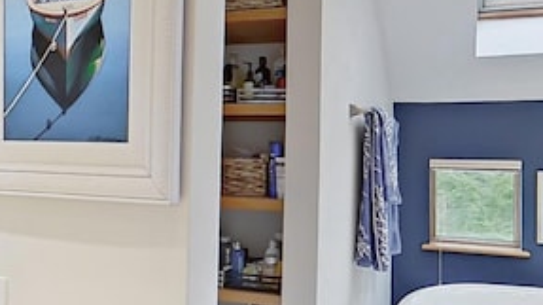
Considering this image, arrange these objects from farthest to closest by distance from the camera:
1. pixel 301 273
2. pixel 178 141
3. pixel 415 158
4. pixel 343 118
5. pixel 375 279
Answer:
pixel 415 158
pixel 375 279
pixel 343 118
pixel 301 273
pixel 178 141

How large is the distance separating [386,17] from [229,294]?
1.77 metres

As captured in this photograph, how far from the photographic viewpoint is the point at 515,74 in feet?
9.59

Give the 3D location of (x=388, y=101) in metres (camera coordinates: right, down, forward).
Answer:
(0.76, -0.32, 3.20)

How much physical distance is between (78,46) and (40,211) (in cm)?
35

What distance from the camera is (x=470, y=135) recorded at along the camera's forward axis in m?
3.18

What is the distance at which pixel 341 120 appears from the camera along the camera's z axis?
206cm

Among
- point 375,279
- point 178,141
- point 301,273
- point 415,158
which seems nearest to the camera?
point 178,141

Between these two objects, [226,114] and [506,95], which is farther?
[506,95]

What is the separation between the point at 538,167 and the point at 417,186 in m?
0.76

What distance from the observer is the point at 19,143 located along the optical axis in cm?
110

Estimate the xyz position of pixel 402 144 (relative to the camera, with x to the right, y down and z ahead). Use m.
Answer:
(0.89, -0.05, 3.36)

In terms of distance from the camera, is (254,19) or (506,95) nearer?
(254,19)

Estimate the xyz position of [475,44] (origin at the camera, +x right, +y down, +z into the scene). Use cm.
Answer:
(118, -62, 286)

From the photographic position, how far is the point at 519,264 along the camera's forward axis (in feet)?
9.90

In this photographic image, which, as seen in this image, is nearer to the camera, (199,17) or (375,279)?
(199,17)

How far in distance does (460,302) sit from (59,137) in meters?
2.42

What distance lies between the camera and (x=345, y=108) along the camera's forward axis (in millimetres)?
2121

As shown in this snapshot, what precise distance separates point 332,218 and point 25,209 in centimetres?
108

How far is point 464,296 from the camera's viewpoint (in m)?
2.76

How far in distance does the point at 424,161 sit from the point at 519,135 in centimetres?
61

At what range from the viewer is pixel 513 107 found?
3083 millimetres

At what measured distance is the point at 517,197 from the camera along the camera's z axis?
307 cm
